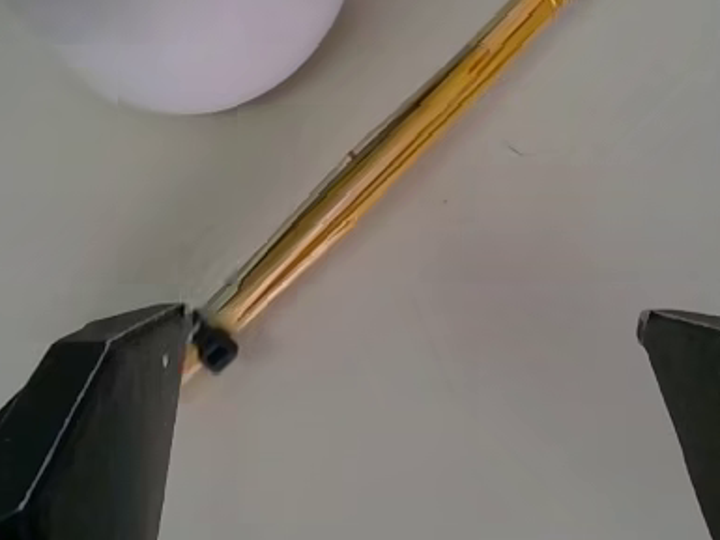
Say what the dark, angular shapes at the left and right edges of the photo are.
They are the fingers of the gripper.

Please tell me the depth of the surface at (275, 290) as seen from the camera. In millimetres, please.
171 mm.

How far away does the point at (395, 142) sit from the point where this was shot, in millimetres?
171 mm.

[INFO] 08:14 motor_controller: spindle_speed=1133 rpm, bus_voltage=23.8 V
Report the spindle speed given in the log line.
The spindle speed is 1133 rpm.

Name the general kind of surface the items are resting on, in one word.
Tabletop

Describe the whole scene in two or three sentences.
A bundle of thin yellow and tan strands lies diagonally across a plain, pale grey surface, with a small black piece around it near its lower end. Part of a smooth, rounded white object shows at the top left. Two dark gripper fingers reach in from the left and right edges.

